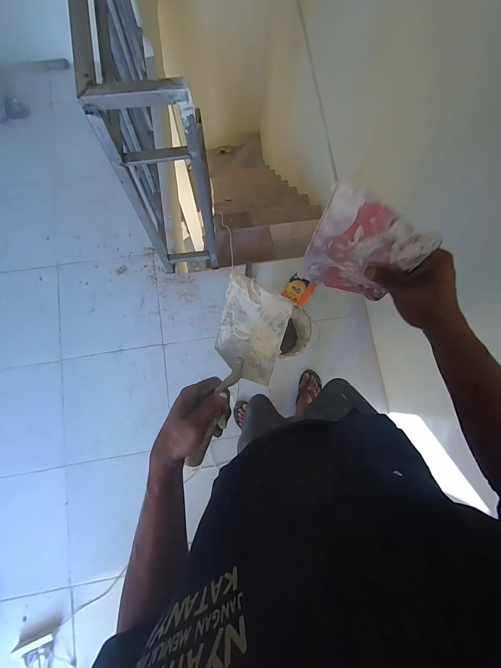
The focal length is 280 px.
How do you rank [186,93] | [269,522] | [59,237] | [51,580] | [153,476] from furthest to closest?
1. [59,237]
2. [51,580]
3. [186,93]
4. [269,522]
5. [153,476]

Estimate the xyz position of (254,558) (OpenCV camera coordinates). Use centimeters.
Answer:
(0.8, 42.6, 54.2)

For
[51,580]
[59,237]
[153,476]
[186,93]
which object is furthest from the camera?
[59,237]

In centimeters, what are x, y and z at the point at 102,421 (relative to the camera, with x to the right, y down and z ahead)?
(-70.2, 41.3, 135.0)

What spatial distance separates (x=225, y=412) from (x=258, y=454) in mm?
263

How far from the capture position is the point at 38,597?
122.5 centimetres

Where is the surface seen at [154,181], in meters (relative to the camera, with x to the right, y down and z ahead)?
(-0.466, -0.741, 1.383)

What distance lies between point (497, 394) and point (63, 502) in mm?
1640

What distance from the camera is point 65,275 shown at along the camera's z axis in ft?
4.920

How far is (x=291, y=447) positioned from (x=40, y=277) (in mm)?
1574

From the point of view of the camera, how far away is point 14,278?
1.478 m

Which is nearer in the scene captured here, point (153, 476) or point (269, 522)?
point (153, 476)

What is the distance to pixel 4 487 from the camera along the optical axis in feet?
4.342

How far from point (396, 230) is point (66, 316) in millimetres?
1580

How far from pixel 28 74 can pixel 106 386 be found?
1.780 m

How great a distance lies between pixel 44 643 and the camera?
3.861ft

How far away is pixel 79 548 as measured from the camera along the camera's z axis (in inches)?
49.65

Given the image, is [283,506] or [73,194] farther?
[73,194]

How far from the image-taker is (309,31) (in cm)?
166.5

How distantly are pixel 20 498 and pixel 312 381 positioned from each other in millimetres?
1476

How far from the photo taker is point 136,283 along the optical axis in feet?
4.874

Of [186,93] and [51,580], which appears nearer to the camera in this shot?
[186,93]

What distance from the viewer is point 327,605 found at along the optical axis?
48.3 cm
